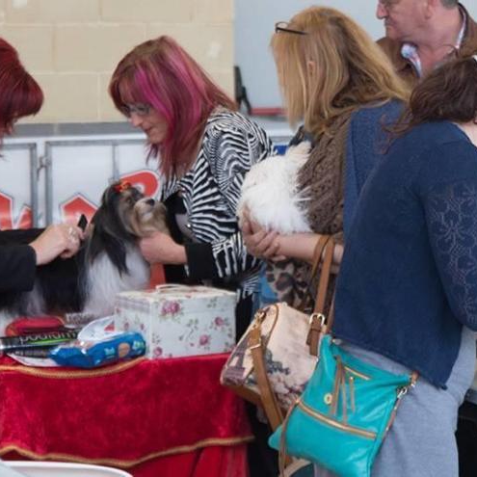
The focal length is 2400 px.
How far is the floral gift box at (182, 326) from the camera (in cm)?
620.6
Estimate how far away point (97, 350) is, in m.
5.988
